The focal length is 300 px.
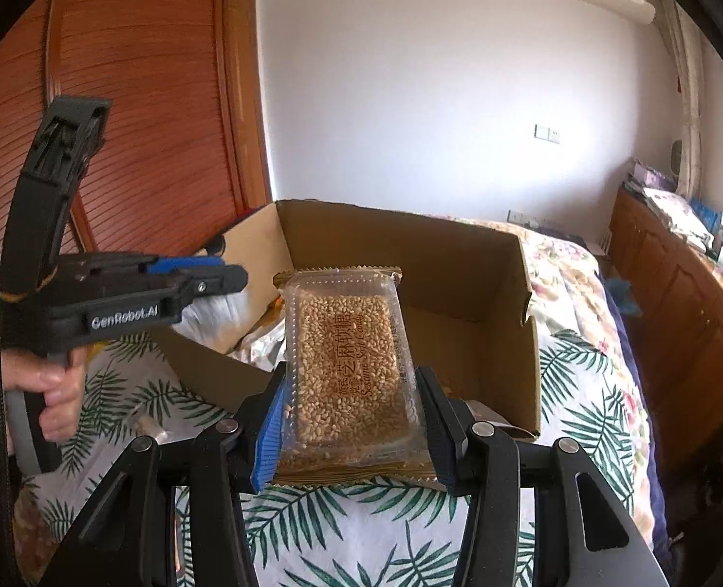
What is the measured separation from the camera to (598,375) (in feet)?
0.90

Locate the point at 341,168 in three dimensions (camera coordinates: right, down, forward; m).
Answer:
(-0.144, -0.900, 2.019)

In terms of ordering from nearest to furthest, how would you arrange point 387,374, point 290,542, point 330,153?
point 387,374, point 290,542, point 330,153

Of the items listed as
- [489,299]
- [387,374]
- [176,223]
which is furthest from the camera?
[176,223]

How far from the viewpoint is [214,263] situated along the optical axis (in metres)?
0.20

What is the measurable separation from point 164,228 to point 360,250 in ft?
2.79

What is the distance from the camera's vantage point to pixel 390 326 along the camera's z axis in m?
0.12

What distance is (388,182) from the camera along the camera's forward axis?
197.8 centimetres

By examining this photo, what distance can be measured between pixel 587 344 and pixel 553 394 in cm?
11.5

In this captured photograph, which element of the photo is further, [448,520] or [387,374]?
[448,520]

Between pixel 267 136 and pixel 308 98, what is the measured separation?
47.4 centimetres

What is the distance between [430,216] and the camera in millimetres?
319

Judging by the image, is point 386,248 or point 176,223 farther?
point 176,223

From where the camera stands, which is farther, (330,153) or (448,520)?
(330,153)

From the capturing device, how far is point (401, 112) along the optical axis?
164.5 cm

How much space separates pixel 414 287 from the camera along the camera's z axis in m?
0.38

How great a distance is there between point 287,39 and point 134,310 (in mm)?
2284

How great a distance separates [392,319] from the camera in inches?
4.96

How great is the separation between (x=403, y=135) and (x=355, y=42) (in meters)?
0.73

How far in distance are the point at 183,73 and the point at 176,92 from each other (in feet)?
0.27

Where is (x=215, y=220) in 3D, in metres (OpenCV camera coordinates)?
(-0.597, -0.299, 1.103)

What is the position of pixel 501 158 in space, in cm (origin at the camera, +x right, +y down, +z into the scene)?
(89.1, -85.1, 160.9)

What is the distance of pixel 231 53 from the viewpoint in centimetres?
83.7
